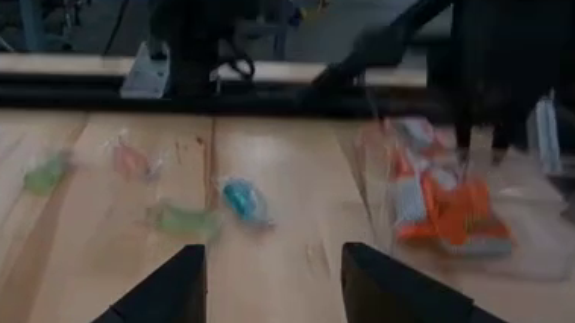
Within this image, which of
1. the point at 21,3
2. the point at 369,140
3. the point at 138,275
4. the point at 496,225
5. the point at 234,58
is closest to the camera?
the point at 138,275

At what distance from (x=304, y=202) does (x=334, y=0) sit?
377.7 cm

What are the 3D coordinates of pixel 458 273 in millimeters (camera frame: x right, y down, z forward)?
(127, 84, 383)

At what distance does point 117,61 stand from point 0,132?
0.219m

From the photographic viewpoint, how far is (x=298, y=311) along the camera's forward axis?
1.081ft

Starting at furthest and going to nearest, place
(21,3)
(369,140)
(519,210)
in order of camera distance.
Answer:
1. (21,3)
2. (369,140)
3. (519,210)

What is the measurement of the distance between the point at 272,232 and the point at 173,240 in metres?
0.080

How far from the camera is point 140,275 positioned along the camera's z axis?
1.114 ft

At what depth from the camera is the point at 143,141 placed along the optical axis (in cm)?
50.2

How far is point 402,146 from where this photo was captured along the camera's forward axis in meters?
0.491

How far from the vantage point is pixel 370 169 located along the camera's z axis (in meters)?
0.493

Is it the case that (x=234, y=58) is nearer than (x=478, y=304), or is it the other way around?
(x=478, y=304)

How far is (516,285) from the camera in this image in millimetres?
380

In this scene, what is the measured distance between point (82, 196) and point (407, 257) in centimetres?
27.4

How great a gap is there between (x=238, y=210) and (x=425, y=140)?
208mm

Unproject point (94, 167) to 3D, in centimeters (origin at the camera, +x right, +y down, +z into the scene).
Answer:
(-18.5, 0.6, 45.2)

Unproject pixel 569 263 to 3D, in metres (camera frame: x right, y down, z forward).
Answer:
(0.218, 0.080, 0.410)

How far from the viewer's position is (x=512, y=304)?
36.3 centimetres

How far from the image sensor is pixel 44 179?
0.422 m

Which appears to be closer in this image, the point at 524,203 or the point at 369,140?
the point at 524,203

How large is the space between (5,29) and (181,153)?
283.2cm

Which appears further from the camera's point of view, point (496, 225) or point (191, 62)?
point (191, 62)

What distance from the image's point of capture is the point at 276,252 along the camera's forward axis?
0.378 metres
